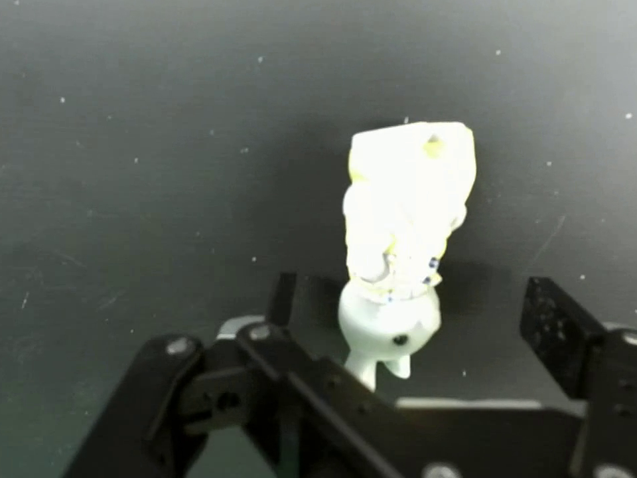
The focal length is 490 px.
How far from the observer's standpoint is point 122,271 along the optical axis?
0.18 metres

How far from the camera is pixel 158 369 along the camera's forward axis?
10.3 cm

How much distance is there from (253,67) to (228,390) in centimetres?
10.0

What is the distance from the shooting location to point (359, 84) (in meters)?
0.16

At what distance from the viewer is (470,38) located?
0.15 meters

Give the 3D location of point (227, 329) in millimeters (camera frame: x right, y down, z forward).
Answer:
(-36, 35, 190)

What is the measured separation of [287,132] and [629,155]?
0.372ft

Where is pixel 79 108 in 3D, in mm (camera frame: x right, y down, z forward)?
(-79, -43, 163)

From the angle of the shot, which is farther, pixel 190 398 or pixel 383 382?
pixel 383 382

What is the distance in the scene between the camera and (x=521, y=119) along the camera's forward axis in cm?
15.8

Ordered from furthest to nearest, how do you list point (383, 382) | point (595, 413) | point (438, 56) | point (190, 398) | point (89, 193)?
point (383, 382) → point (89, 193) → point (438, 56) → point (190, 398) → point (595, 413)

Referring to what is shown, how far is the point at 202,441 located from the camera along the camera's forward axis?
0.380 feet

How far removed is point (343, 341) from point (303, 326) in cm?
1.7

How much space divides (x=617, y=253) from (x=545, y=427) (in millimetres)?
109

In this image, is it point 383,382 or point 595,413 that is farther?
point 383,382

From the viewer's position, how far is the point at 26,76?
16.0 centimetres

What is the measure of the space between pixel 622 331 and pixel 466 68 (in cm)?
8.9

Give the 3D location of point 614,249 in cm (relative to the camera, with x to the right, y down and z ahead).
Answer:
(10.6, 0.4, 17.3)

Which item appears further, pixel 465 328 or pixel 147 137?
pixel 465 328

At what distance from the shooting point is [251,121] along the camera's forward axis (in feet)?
0.53

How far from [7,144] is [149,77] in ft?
0.19

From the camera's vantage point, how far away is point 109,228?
0.587 feet

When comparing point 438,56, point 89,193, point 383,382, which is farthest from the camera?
point 383,382
